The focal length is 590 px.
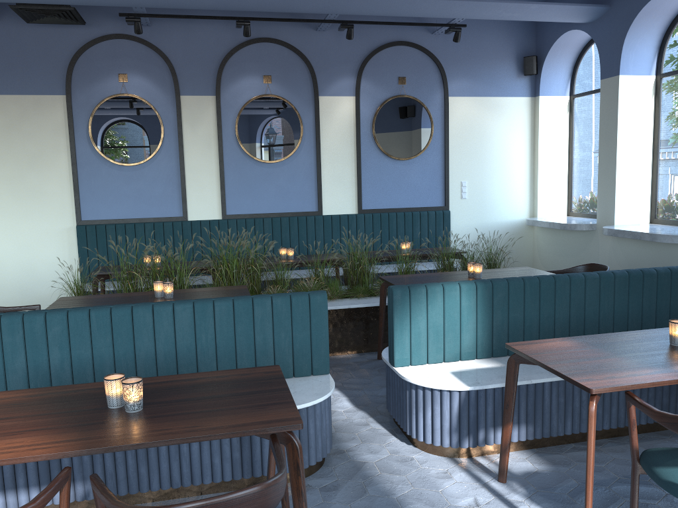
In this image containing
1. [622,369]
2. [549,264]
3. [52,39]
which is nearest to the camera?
[622,369]

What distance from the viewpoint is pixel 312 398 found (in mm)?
3141

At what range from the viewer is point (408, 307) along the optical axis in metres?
3.58

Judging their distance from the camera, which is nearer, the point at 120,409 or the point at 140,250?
the point at 120,409

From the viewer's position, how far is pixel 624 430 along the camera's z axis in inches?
142

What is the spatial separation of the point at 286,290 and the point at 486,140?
407 centimetres

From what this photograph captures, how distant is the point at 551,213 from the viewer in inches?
329

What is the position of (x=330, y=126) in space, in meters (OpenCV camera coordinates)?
(-0.12, -1.66, 7.62)

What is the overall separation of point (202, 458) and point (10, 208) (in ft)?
17.3

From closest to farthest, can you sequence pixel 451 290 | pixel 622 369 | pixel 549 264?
pixel 622 369, pixel 451 290, pixel 549 264

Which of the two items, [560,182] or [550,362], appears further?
[560,182]

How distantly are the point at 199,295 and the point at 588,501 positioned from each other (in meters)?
3.06

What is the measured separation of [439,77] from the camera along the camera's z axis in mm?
7871

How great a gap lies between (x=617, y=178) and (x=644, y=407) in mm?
5076

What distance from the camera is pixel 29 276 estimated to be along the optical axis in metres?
7.03

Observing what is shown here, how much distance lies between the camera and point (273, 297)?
11.2 feet

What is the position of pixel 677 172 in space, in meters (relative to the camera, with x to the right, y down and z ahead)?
(3.72, -0.90, 6.46)

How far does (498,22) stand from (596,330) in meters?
5.49

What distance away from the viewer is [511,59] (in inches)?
318

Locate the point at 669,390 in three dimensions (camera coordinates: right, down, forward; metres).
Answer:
(2.01, 0.83, 3.58)

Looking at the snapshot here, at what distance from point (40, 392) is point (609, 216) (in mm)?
6283

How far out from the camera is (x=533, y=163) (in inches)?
328

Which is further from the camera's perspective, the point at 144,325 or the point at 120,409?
the point at 144,325
